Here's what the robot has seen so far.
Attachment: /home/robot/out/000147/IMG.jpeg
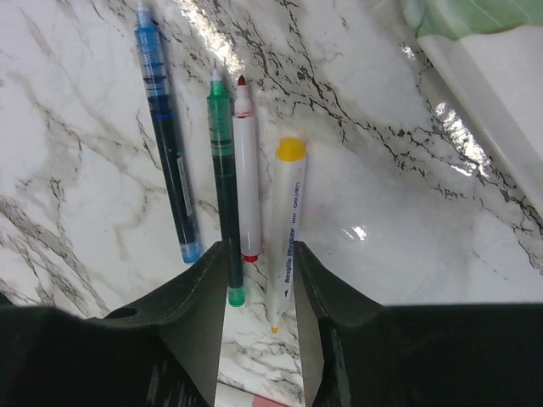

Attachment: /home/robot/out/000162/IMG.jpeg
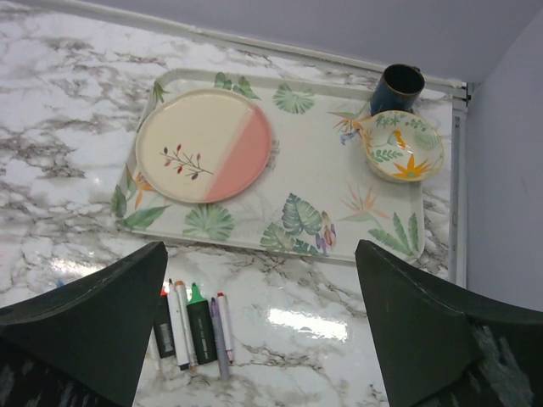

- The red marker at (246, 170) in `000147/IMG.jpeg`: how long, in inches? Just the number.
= 3.4
